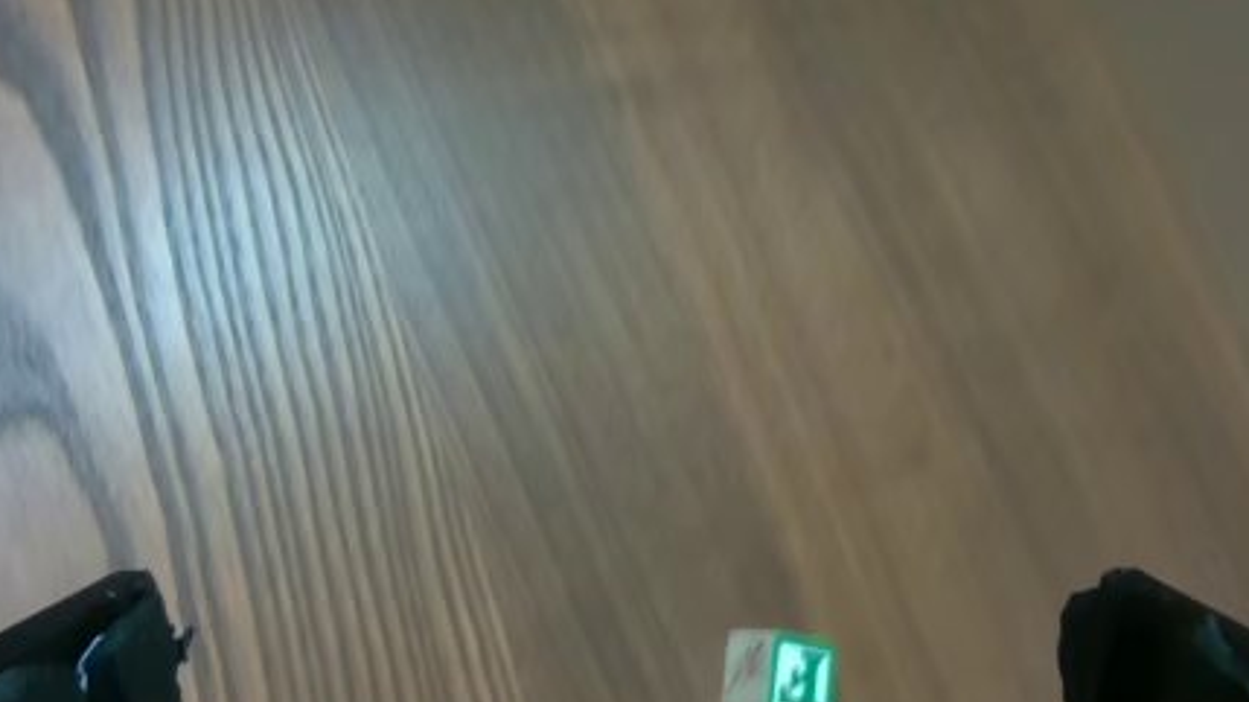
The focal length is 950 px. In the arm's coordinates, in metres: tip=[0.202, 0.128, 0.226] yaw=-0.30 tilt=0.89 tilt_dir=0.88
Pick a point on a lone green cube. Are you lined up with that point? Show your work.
Lone green cube: pixel (784, 680)
Going straight down, the gripper lands at: (295, 622)
Offset right in the image ≈ 0.166 m
Offset up in the image ≈ -0.017 m
Image right, in the arm's axes = (cos(yaw), sin(yaw)) = (cos(-0.30), sin(-0.30)) = (0.955, -0.296)
Image up, in the arm's axes = (-sin(yaw), cos(yaw)) = (0.296, 0.955)
Move = offset right × image right + offset up × image up = 0.166 × (0.955, -0.296) + (-0.017) × (0.296, 0.955) = (0.153, -0.065) m
Goal = tip + move = (0.202, 0.128) + (0.153, -0.065) = (0.355, 0.063) m
Length of the move = √(0.153² + (-0.065)²) = 0.166 m
Lined up (within 0.02 m)? 0.166 ≥ 0.02, so no
